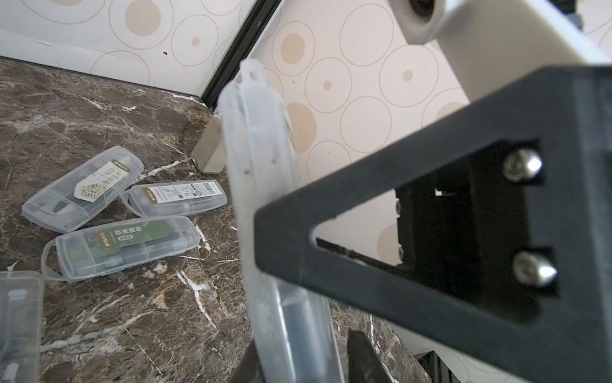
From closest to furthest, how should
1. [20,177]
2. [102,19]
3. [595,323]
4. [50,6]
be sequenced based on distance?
[595,323] < [20,177] < [50,6] < [102,19]

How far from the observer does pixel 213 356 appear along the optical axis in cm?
26.6

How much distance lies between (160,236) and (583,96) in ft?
1.057

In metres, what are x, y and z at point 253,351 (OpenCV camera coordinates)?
(-0.015, 0.044, 0.081)

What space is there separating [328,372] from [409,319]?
30mm

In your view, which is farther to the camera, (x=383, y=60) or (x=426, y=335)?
(x=383, y=60)

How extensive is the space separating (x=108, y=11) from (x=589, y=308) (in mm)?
573

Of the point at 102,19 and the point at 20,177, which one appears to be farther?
the point at 102,19

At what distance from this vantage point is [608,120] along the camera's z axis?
0.055 metres

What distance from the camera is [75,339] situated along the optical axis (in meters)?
0.207

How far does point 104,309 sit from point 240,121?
0.242 metres

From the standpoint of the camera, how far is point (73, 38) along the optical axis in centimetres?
40.6

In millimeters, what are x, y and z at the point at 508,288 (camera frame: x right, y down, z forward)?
(48, 21, 65)

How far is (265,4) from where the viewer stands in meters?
0.574

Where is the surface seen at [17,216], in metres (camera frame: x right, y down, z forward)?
(-0.244, 0.020, 0.234)

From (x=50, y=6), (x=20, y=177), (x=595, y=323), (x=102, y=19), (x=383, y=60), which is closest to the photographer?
(x=595, y=323)

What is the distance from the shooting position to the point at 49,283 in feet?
0.717

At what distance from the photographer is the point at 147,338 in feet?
0.781

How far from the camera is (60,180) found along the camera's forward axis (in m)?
0.262

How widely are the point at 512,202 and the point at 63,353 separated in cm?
27.8

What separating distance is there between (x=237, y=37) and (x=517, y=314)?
0.677m

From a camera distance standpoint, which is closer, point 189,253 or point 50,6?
point 189,253

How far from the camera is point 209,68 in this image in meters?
0.627
